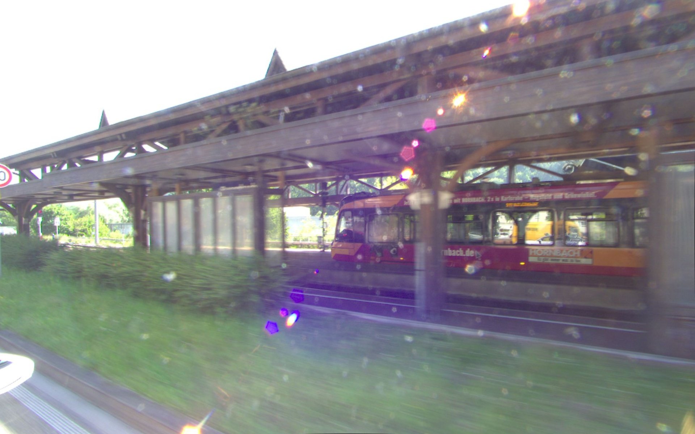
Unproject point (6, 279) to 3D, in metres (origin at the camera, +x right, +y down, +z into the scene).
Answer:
(-7.31, 1.16, 7.61)

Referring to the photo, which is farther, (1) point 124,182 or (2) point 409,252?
(2) point 409,252

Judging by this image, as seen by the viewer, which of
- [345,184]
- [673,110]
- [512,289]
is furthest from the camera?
[345,184]

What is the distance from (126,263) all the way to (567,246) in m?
12.9

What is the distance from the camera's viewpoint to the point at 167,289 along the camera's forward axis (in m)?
6.53

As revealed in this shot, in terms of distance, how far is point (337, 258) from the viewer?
1738 cm

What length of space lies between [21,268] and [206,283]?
866 cm

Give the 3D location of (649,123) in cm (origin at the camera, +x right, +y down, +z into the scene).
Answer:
(390, -124, 459)

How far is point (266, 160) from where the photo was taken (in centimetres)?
743

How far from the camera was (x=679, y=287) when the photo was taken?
3.85 metres

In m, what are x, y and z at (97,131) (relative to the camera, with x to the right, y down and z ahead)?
(-8.25, -2.91, 11.68)

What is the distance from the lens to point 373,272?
13.0 m

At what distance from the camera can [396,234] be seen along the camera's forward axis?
50.7ft

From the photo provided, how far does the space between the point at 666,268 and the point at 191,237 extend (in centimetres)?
841

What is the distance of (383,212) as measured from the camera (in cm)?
1572

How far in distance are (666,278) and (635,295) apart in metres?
6.57

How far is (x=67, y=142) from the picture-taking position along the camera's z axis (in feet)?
43.1

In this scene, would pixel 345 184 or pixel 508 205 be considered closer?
pixel 508 205

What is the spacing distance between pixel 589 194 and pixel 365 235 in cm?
861

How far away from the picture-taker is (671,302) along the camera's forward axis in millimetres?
3865

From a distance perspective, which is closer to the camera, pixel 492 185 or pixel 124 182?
pixel 124 182

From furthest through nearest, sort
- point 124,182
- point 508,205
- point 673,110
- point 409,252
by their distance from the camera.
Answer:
point 409,252
point 508,205
point 124,182
point 673,110

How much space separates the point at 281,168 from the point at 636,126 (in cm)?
698
